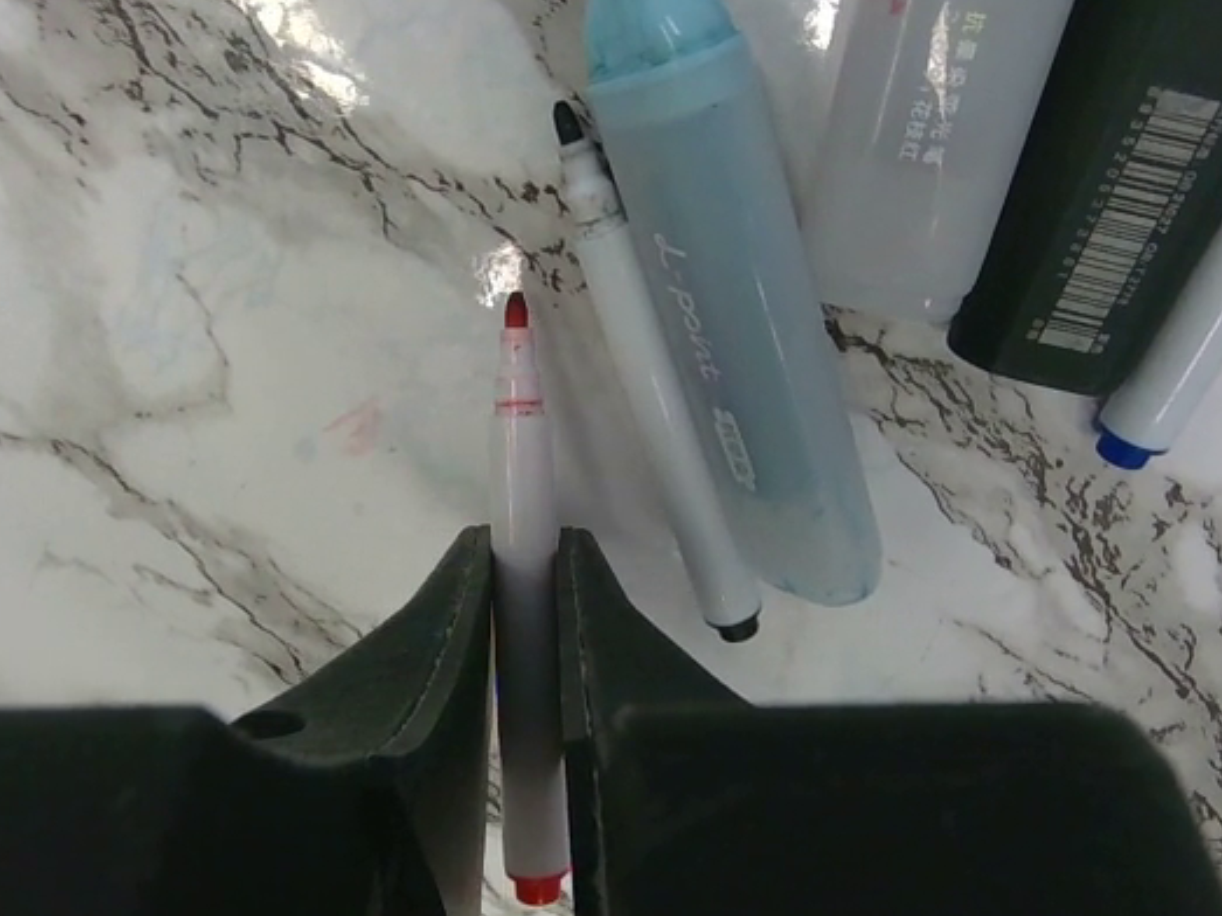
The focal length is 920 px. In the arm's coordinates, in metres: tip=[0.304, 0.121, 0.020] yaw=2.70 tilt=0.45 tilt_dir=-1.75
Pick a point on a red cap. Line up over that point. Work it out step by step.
Red cap: pixel (538, 891)
Spot straight below the gripper: (529, 549)
Error right in the picture ≈ 0.007 m
Error up in the picture ≈ -0.031 m
Picture right, in the arm's axes = (cos(yaw), sin(yaw)) = (cos(2.70), sin(2.70)) = (-0.904, 0.427)
Picture up, in the arm's axes = (-sin(yaw), cos(yaw)) = (-0.427, -0.904)
Move = error right · picture right + error up · picture up = 0.007 · (-0.904, 0.427) + (-0.031) · (-0.427, -0.904) = (0.007, 0.031) m
Goal = tip + move = (0.304, 0.121) + (0.007, 0.031) = (0.311, 0.152) m
Distance to move = √(0.007² + 0.031²) = 0.032 m
Lined up to begin with (within 0.02 m)? 0.032 ≥ 0.02, so no
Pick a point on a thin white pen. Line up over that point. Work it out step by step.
Thin white pen: pixel (526, 529)
Spot straight below the gripper: (529, 549)
Error right in the picture ≈ 0.003 m
Error up in the picture ≈ 0.013 m
Picture right, in the arm's axes = (cos(yaw), sin(yaw)) = (cos(2.70), sin(2.70)) = (-0.904, 0.427)
Picture up, in the arm's axes = (-sin(yaw), cos(yaw)) = (-0.427, -0.904)
Move = error right · picture right + error up · picture up = 0.003 · (-0.904, 0.427) + 0.013 · (-0.427, -0.904) = (-0.008, -0.010) m
Goal = tip + move = (0.304, 0.121) + (-0.008, -0.010) = (0.296, 0.111) m
Distance to move = √((-0.008)² + (-0.010)²) = 0.013 m
Lined up to begin with (within 0.02 m)? 0.013 < 0.02, so yes
